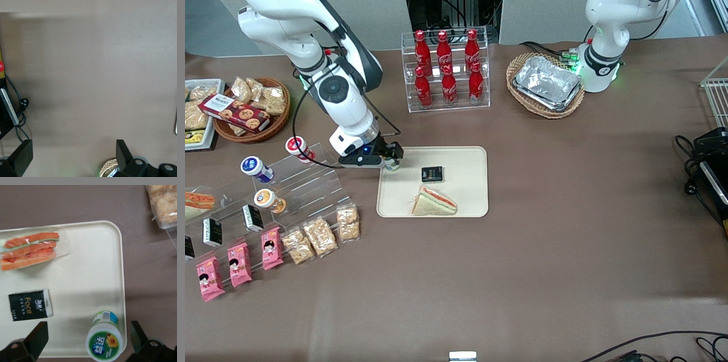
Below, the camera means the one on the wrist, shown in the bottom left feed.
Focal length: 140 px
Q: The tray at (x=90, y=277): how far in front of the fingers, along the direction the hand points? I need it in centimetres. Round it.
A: 13
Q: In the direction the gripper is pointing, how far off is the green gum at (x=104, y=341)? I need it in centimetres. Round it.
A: 4
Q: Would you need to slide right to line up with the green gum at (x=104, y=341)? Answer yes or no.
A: Yes.
